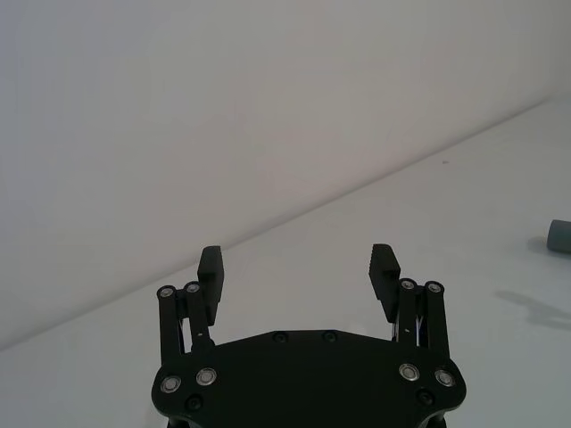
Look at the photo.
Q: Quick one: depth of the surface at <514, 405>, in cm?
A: Around 22.7 centimetres.
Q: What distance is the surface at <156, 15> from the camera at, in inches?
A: About 12.5 inches.
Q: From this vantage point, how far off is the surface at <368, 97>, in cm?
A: It's roughly 46.6 centimetres from the lens.
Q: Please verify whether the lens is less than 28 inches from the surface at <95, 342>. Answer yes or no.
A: Yes
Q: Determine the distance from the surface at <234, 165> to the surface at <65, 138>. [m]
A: I get 0.170 metres.
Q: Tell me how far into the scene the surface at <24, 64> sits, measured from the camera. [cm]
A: The surface at <24, 64> sits about 29.2 centimetres away.
